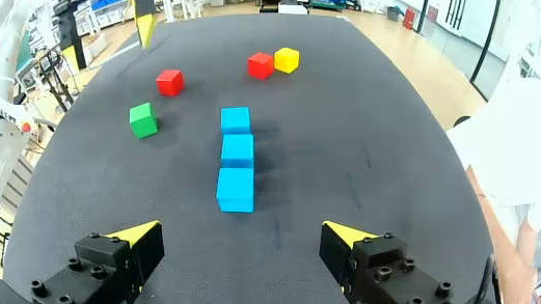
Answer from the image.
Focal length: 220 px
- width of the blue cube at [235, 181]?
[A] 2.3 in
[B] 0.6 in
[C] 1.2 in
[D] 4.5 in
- C
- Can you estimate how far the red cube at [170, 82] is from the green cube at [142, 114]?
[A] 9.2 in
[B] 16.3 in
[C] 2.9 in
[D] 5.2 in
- C
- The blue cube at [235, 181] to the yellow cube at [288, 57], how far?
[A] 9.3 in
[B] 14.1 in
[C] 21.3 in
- A
